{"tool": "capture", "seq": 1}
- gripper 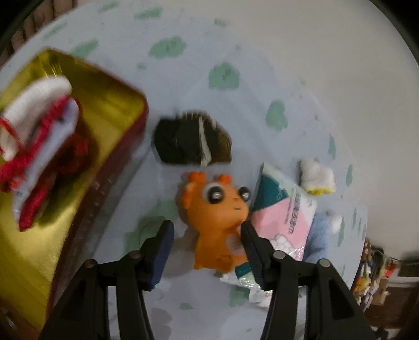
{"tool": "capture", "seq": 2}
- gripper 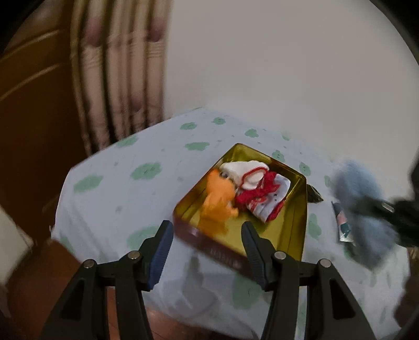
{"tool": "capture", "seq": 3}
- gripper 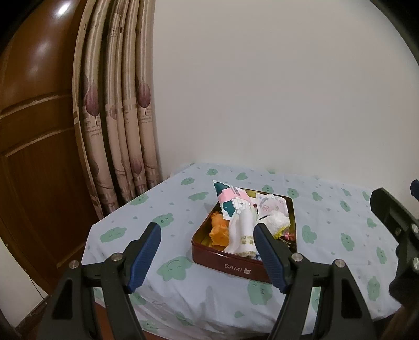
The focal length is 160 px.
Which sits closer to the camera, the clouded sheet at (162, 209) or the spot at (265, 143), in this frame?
the clouded sheet at (162, 209)

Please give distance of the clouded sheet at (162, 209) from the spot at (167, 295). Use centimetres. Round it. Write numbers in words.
twenty-four centimetres

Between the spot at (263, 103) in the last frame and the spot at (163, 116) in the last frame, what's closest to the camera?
the spot at (263, 103) in the last frame

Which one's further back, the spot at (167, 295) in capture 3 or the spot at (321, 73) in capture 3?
the spot at (321, 73) in capture 3

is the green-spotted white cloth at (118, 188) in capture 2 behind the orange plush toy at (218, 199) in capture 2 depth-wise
yes

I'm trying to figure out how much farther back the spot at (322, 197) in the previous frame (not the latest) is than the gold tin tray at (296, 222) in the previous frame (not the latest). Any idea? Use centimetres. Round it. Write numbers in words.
nine centimetres

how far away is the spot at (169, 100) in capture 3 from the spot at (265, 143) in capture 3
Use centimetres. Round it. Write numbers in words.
fifty centimetres

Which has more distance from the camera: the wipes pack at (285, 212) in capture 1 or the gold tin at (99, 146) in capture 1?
the wipes pack

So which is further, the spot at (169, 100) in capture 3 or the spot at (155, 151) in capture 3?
the spot at (155, 151) in capture 3

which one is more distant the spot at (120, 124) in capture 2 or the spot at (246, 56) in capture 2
the spot at (120, 124) in capture 2

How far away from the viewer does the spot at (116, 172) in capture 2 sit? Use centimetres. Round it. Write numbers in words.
twenty-seven centimetres

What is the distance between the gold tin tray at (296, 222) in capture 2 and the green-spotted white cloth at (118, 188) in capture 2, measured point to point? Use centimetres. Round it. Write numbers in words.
thirty-one centimetres

